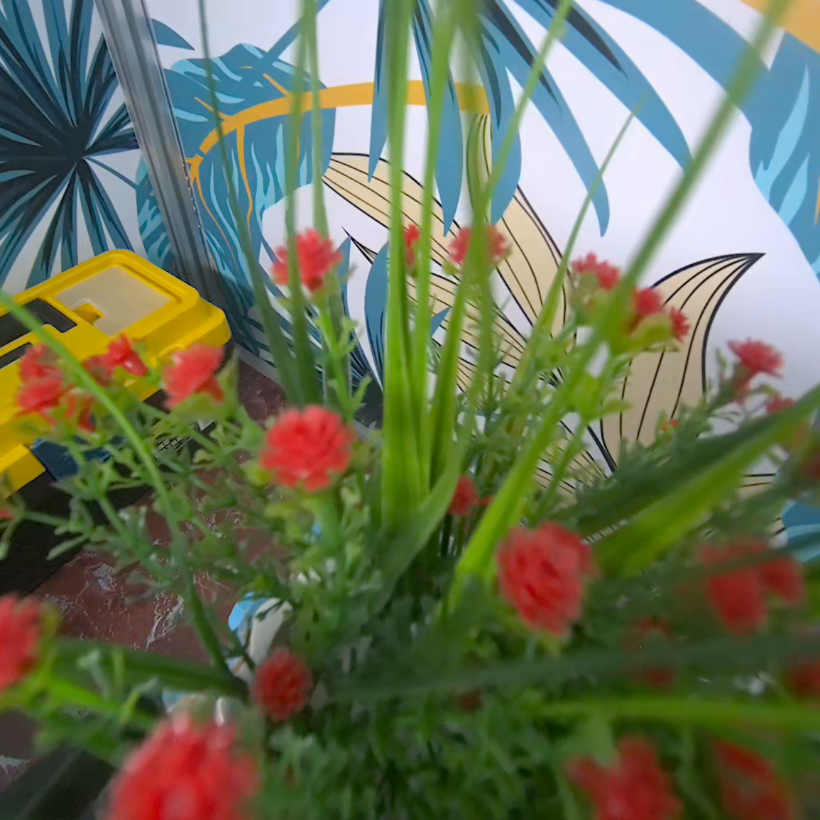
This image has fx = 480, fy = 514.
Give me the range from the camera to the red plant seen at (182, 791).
50 mm
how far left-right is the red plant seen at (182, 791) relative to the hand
left 23 mm
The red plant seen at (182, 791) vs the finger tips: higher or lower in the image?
lower
